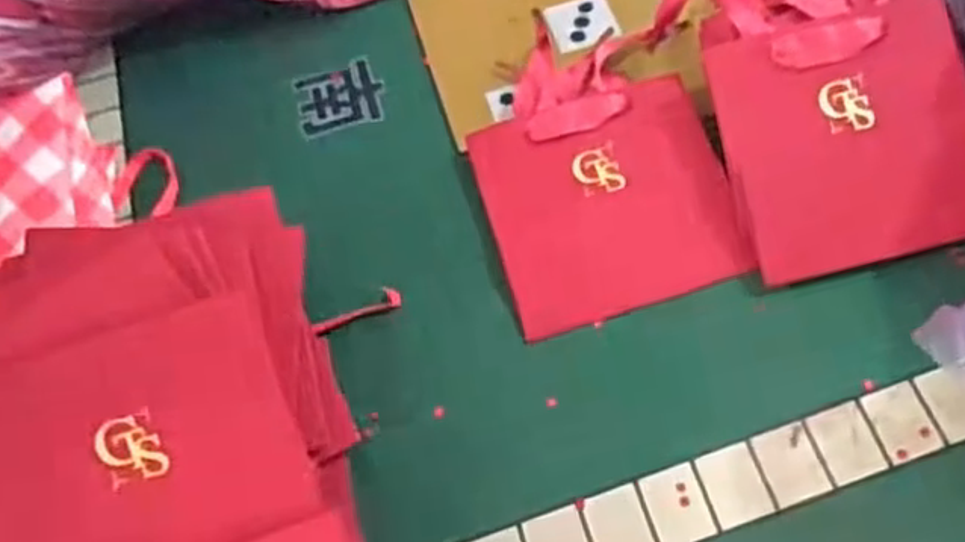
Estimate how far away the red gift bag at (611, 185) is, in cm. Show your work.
Edges: (603, 62), (679, 296)
True size ≈ 14.8 cm
Apparent size = √((679 - 603)² + (296 - 62)²) = 246 px
Focal length ≈ 970 px
Distance = focal length · true size / apparent size = 970 · 14.8 / 246 = 58.4 cm
